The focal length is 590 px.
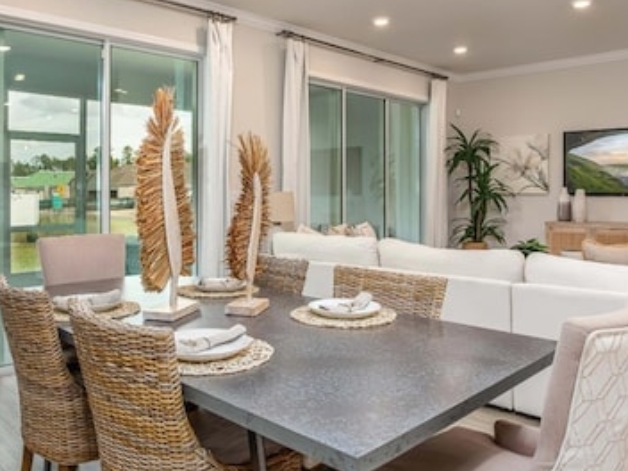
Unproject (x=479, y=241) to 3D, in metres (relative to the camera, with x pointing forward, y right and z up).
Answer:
(7.26, 2.00, -0.07)

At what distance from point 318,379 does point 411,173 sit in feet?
19.9

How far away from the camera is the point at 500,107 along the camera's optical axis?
7.42 metres

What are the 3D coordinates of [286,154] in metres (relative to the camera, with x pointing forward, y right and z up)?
(5.28, -0.26, 0.74)

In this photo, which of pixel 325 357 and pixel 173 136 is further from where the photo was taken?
pixel 173 136

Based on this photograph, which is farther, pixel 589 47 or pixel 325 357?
pixel 589 47

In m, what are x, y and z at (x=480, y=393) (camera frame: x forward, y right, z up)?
(1.35, 0.37, -0.35)

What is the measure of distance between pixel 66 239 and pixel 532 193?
5.85 meters

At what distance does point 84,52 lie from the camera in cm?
409

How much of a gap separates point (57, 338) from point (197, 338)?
53 cm

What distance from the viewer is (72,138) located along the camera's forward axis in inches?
158

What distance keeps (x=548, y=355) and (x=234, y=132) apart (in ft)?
12.1

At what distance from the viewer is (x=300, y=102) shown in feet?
17.5

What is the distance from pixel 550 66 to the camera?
22.8ft

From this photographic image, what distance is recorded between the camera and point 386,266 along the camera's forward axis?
3503 millimetres

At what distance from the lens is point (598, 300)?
2.83m

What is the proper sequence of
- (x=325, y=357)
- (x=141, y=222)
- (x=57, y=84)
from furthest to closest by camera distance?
1. (x=57, y=84)
2. (x=141, y=222)
3. (x=325, y=357)

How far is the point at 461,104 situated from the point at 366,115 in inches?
73.8

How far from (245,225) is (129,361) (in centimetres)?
89

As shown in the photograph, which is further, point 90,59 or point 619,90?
point 619,90

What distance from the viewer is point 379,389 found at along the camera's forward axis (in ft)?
4.43

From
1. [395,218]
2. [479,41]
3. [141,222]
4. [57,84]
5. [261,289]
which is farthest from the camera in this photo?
[395,218]

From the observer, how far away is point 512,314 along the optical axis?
10.2 feet
